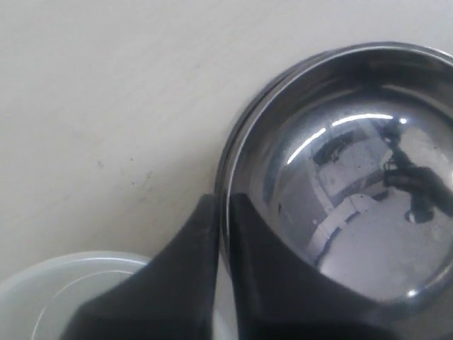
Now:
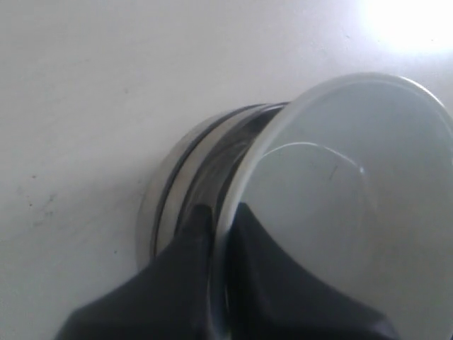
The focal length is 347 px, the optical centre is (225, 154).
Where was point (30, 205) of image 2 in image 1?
[133, 183]
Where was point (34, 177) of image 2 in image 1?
[132, 159]
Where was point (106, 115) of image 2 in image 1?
[183, 93]
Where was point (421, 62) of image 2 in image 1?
out of view
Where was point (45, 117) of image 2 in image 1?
[132, 105]
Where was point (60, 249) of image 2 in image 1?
[163, 219]
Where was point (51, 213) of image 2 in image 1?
[150, 189]
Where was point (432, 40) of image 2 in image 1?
out of view
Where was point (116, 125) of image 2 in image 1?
[194, 101]
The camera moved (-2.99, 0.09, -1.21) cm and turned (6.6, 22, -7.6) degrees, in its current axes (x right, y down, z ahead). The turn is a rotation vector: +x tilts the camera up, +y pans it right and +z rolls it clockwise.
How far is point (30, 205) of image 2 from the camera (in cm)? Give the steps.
Same point in image 1: (133, 183)
Lens distortion: small
With the camera's turn undone = (133, 183) rotated by (-6.6, -22, 7.6) degrees = (-45, 209)
Disparity in x = -45 - 30 = -75 px
Pixels from centre = -45 - 225 = -270 px
Depth = (focal length * move right - pixels from centre * move ahead) / disparity = (347 * (-2.99) - (-270) * (-1.21)) / (-75) = (-1037.53 - 326.7) / (-75) = -1364.23 / (-75) = 18.2 cm
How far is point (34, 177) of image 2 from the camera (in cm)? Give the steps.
Same point in image 1: (132, 159)
Lens distortion: small
With the camera's turn undone = (132, 159) rotated by (-6.6, -22, 7.6) degrees = (-40, 180)
Disparity in x = -40 - 34 = -74 px
Pixels from centre = -40 - 225 = -265 px
Depth = (focal length * move right - pixels from centre * move ahead) / disparity = (347 * (-2.99) - (-265) * (-1.21)) / (-74) = (-1037.53 - 320.65) / (-74) = -1358.18 / (-74) = 18.4 cm
